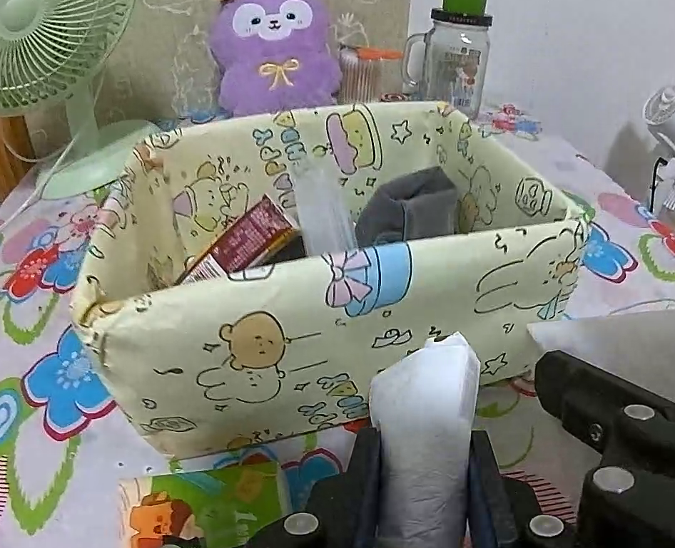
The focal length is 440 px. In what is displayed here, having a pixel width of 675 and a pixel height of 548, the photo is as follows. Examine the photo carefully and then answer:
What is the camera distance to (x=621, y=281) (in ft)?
0.888

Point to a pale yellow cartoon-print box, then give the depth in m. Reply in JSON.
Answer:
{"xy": [299, 343], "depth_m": 0.141}

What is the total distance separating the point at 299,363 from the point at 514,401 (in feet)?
0.393

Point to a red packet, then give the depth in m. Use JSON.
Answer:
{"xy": [252, 240], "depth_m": 0.203}

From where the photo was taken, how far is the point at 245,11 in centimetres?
43.4

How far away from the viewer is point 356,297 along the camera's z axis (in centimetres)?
13.6

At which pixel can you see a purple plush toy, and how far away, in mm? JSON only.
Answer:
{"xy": [277, 44], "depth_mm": 433}

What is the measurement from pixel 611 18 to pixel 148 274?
2.548 feet

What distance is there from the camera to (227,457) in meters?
0.186

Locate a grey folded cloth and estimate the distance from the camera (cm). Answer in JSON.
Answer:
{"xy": [406, 208], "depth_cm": 21.2}

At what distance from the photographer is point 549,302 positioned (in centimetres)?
17.3

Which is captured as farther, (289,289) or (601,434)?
(289,289)

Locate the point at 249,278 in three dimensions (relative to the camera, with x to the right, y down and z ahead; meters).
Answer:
(-0.026, 0.001, 0.128)

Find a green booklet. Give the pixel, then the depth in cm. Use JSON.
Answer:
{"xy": [206, 507], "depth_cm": 14.3}

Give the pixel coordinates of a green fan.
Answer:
(35,23)

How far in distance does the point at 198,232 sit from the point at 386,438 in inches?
8.16

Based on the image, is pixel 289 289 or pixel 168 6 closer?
pixel 289 289

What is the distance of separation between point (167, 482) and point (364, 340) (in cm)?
9.8

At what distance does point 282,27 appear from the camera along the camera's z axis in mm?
434

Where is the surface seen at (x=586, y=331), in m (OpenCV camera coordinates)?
(0.075, 0.016, 0.117)

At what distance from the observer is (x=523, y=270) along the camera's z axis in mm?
152

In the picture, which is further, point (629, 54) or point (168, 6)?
point (629, 54)

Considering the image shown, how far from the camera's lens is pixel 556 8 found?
1.761ft
